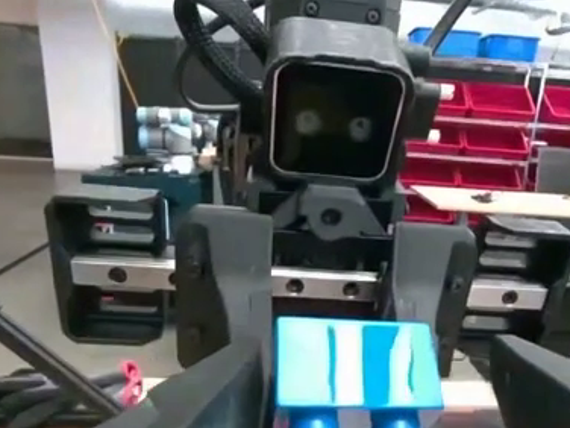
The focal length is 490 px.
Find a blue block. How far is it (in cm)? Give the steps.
Pixel: (357, 374)
Edges: (276, 399), (441, 399)
Size in the image = 441 - 276 = 165 px
Physical size ≈ 3.0 cm
Depth = focal length · physical size / size in the image = 490 · 3.0 / 165 = 8.9 cm
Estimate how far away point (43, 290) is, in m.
3.166
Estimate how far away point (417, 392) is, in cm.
8.8
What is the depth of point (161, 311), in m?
0.187
